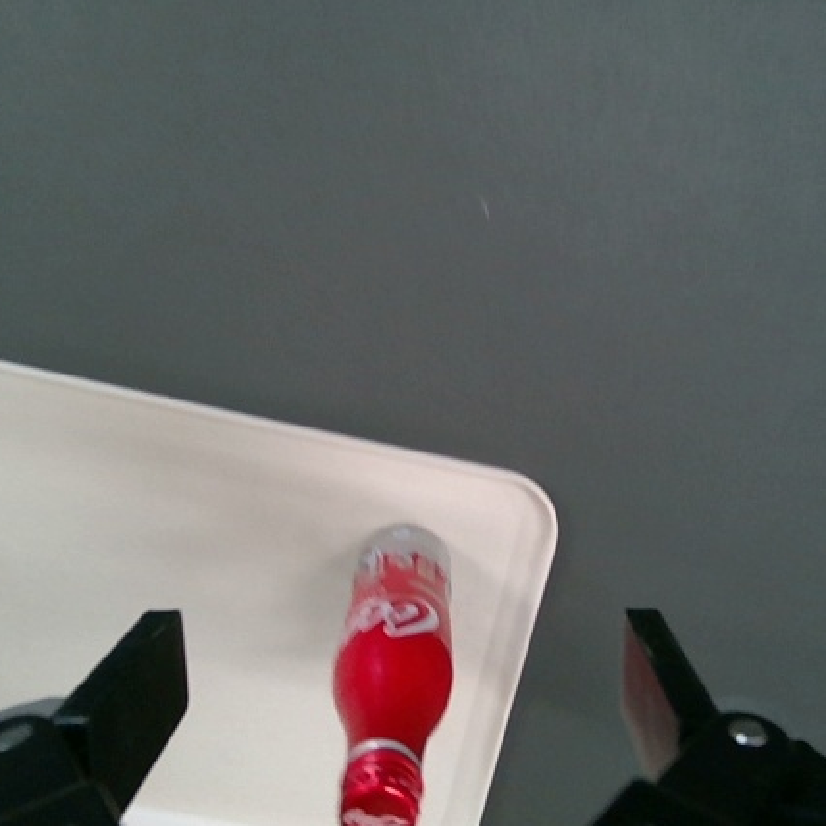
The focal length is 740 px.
Measured along the approach axis, the fingertips are short of the tray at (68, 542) by 25 cm.
Moving straight along its axis, the tool tip reaches the level of the bottle after 12 cm.
The lateral shift required before the jaws line up with the bottle is 1 cm to the left.
In the eye-in-hand camera, the up/down gap between the gripper's aim and the bottle is 7 cm down.
With respect to the gripper tips, the lateral displacement of the tray is 20 cm to the left.
